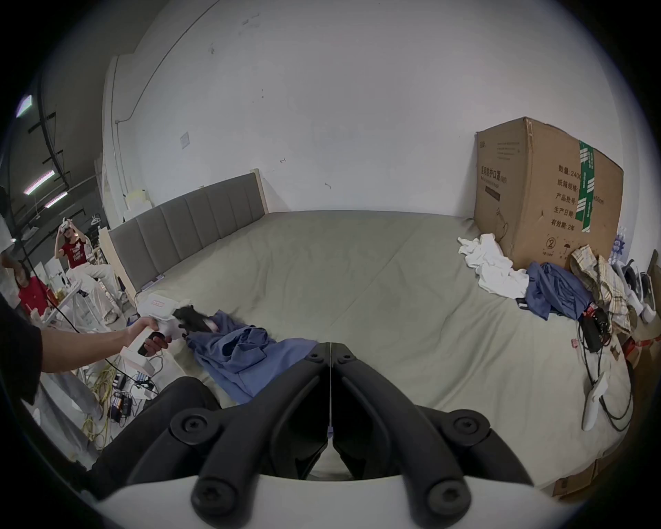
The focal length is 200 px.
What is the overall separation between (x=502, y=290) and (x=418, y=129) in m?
0.91

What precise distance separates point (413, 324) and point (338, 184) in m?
1.05

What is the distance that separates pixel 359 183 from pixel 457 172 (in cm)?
59.0

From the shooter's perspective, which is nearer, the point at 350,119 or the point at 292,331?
the point at 292,331

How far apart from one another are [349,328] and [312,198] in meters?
1.12

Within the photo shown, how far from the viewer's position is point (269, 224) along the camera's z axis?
4.001ft

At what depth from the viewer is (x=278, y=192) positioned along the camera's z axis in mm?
1431

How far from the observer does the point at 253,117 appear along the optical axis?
3.774ft

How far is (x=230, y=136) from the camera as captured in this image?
1317 mm

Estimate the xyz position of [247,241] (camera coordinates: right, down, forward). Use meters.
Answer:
(-0.445, -0.126, 0.984)

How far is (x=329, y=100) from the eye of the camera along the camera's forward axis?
0.92m

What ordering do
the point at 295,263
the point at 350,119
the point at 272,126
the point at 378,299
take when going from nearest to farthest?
the point at 378,299 → the point at 295,263 → the point at 350,119 → the point at 272,126

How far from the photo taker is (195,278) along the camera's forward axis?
711 mm

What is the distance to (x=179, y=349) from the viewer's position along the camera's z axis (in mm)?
383

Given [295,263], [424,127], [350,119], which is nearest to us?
[295,263]

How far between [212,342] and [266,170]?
138.8 cm

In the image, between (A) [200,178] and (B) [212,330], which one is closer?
(B) [212,330]

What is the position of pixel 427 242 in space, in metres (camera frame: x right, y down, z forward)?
(0.385, -0.089, 0.714)

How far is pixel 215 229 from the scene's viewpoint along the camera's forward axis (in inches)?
44.15

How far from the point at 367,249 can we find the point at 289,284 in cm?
31.6

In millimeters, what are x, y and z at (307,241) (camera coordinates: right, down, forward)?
(-100, -104, 858)

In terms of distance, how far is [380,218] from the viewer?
3.348 feet

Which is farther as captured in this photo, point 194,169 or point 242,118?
point 194,169
